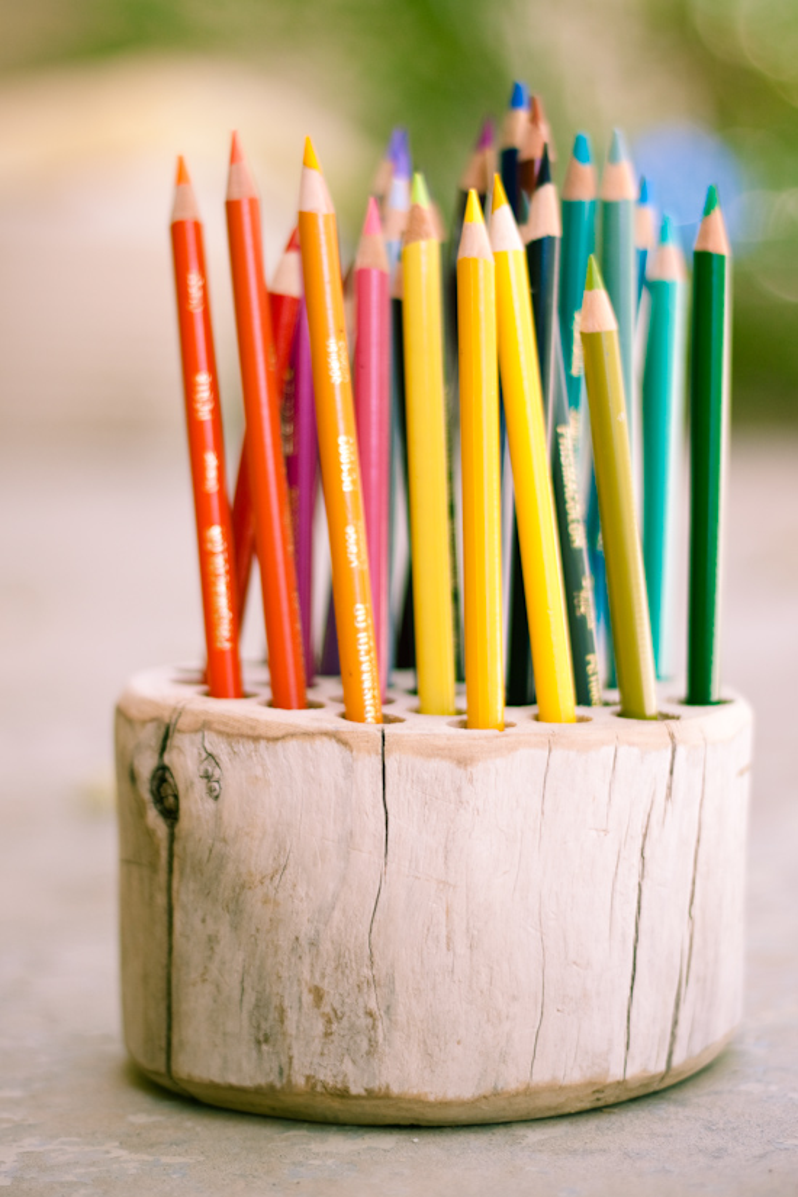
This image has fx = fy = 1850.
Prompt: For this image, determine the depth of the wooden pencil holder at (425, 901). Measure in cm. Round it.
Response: The wooden pencil holder at (425, 901) sits about 35 cm away.

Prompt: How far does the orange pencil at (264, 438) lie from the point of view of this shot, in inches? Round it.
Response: I'd say 15 in.

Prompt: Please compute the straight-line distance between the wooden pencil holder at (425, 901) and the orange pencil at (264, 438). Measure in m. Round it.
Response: About 0.10 m.

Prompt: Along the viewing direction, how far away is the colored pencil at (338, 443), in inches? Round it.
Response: Roughly 15 in from the viewpoint.

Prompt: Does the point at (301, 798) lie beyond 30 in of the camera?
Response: No.

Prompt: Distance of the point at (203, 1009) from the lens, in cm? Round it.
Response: About 37 cm from the camera.

